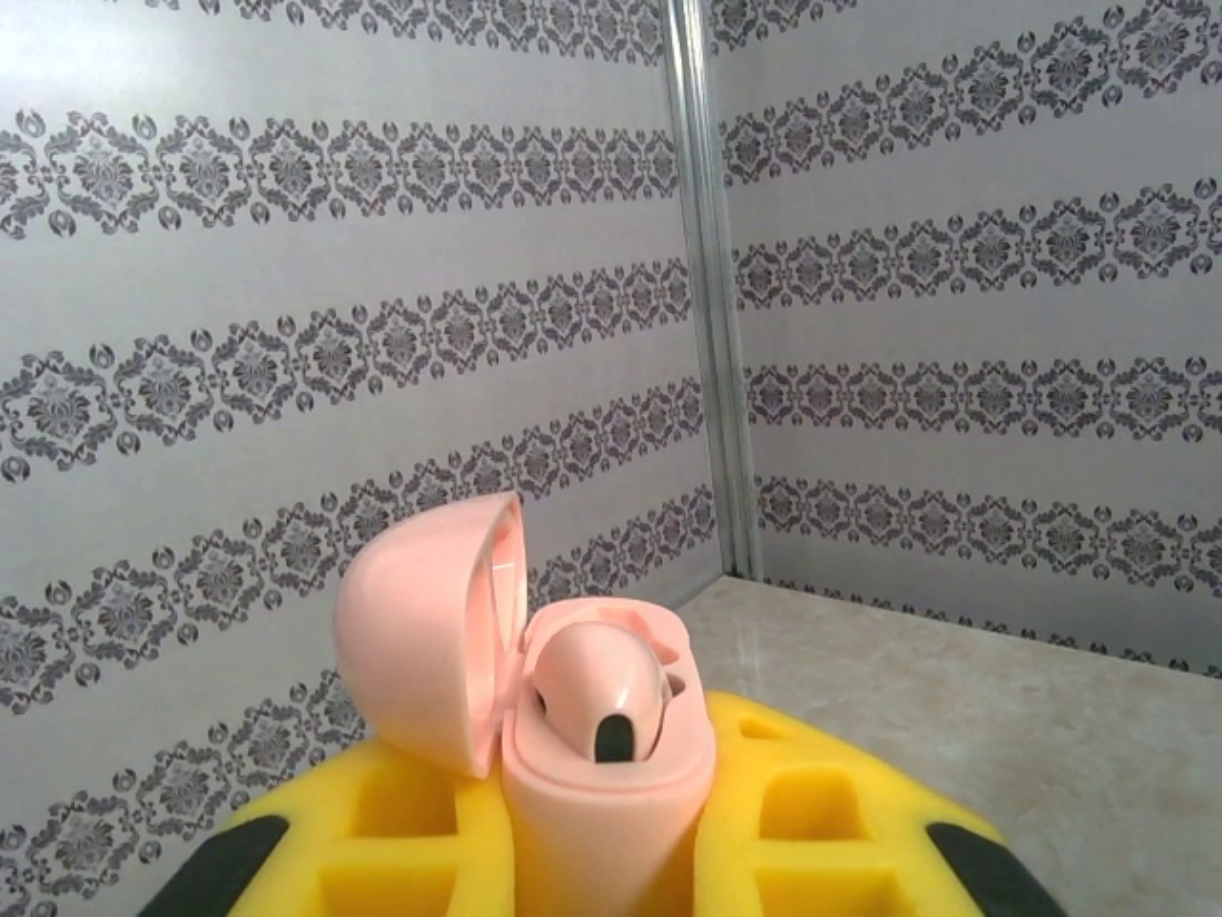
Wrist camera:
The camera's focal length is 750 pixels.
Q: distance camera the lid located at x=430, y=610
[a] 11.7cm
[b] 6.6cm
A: [b]
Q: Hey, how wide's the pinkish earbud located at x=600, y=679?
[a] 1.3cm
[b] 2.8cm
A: [a]
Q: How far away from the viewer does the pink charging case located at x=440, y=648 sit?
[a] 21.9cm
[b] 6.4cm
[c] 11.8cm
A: [b]
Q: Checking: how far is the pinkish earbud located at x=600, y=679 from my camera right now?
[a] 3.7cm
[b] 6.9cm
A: [b]
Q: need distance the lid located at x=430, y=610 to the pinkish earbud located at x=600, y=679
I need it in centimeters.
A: 1.7cm
